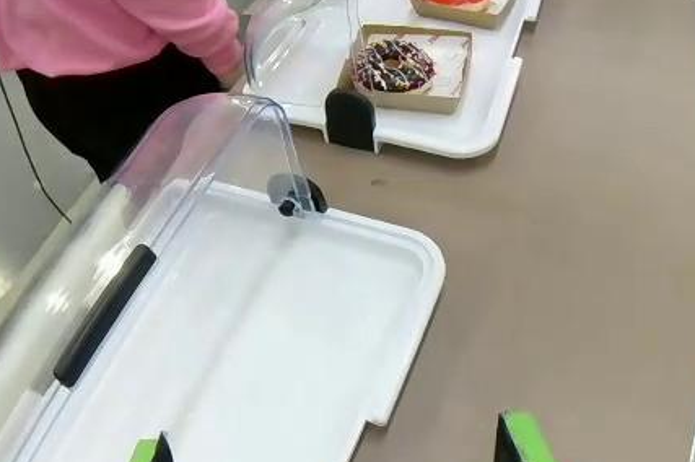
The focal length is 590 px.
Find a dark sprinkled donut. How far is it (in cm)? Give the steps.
Location: (393, 67)
Edge pixels: (354, 65), (433, 65)
Span in pixels = 433 − 354 = 79 px
True span ≈ 9.3 cm
Depth = focal length × true span ÷ span in pixels = 590 × 9.3 ÷ 79 = 69.5 cm
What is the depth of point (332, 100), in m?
0.595
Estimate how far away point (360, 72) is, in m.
0.652
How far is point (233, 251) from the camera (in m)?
0.572
